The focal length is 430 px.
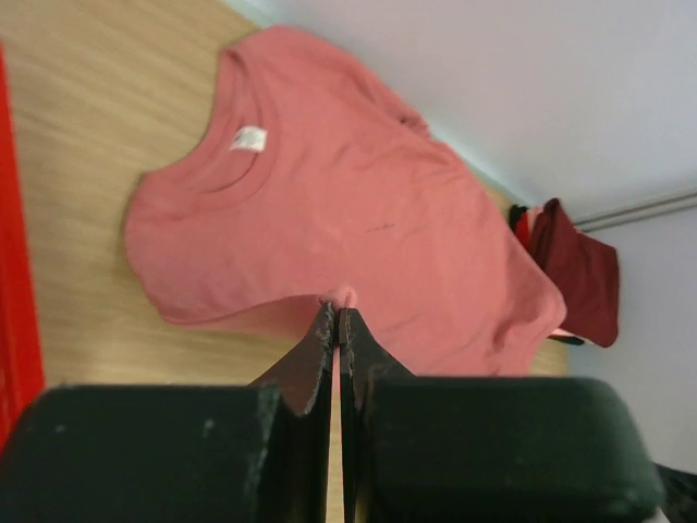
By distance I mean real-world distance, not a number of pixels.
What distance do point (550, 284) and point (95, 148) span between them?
0.629 m

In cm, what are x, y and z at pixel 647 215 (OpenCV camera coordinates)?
(58.1, -9.5, 82.5)

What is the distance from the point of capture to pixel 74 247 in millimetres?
315

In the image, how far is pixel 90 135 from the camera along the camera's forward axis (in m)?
0.339

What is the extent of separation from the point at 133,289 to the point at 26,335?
4.42 inches

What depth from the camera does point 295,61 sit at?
50.5cm

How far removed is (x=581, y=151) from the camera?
2.276ft

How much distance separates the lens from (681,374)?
72.9 cm

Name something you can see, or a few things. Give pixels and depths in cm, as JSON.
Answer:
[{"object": "red plastic tray", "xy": [16, 327], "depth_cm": 22.3}]

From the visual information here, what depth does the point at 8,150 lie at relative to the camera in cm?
23.3

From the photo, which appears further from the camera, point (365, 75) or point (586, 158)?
point (586, 158)

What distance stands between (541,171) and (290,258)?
53.5 centimetres

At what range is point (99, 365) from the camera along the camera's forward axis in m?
0.311

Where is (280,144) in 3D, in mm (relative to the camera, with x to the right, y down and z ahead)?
(-75, -130, 464)

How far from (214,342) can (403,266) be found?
0.891ft

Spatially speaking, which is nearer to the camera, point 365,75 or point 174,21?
point 174,21

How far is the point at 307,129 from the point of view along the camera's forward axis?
1.622 ft

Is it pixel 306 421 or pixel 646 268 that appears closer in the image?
pixel 306 421
